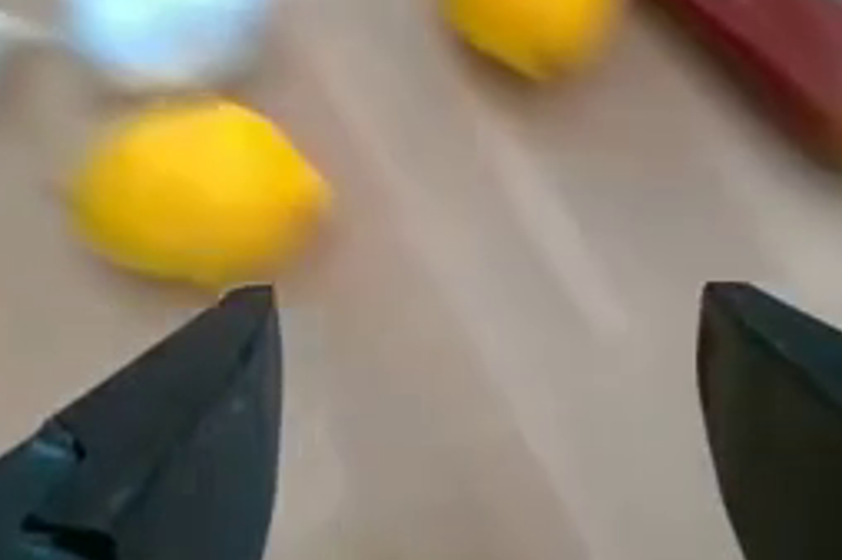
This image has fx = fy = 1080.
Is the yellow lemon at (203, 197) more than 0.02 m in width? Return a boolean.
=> True
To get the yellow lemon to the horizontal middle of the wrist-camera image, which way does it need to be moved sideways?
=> Right
